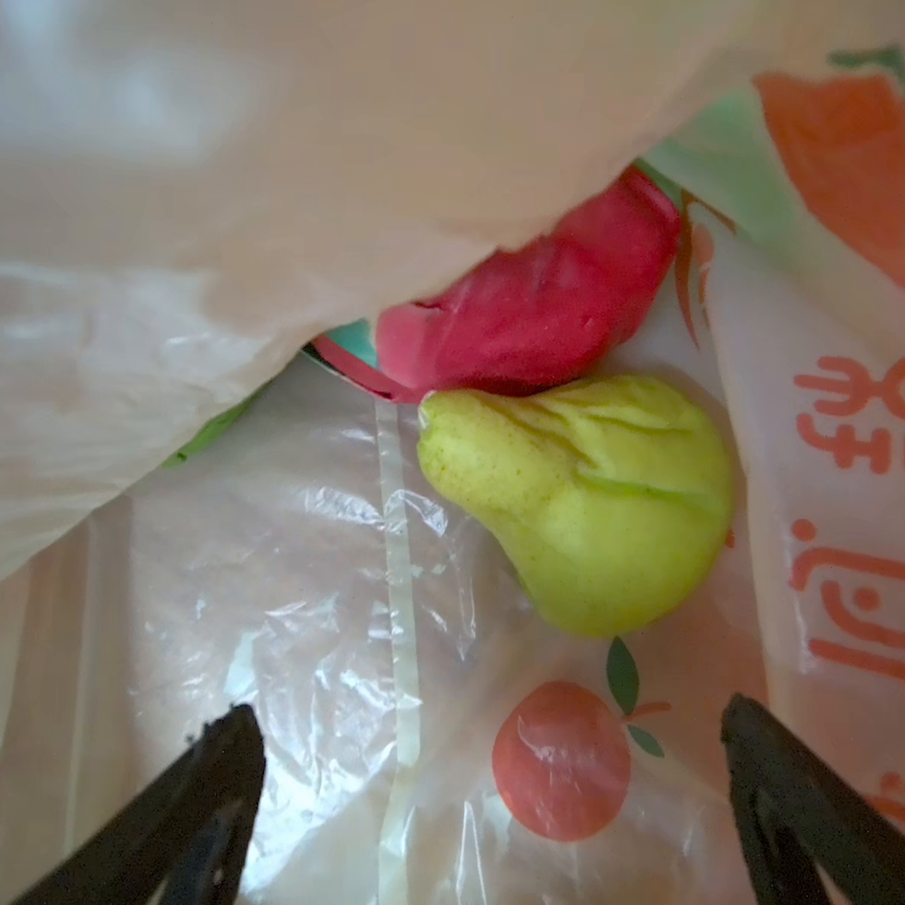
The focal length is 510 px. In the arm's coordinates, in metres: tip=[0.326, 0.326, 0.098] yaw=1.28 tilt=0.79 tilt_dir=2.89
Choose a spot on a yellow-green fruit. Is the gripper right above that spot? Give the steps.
Yellow-green fruit: at (589, 469)
Spot straight below the gripper: (498, 677)
Gap right in the image ≈ 0.024 m
Gap up in the image ≈ 0.050 m
Image right, in the arm's axes = (cos(yaw), sin(yaw)) = (cos(1.28), sin(1.28)) = (0.287, 0.958)
Image up, in the arm's axes = (-sin(yaw), cos(yaw)) = (-0.958, 0.287)
Move = gap right × image right + gap up × image up = 0.024 × (0.287, 0.958) + 0.050 × (-0.958, 0.287) = (-0.041, 0.037) m
Goal = tip + move = (0.326, 0.326) + (-0.041, 0.037) = (0.285, 0.363) m
Length of the move = √((-0.041)² + 0.037²) = 0.055 m
Lined up (within 0.02 m)? 0.055 ≥ 0.02, so no
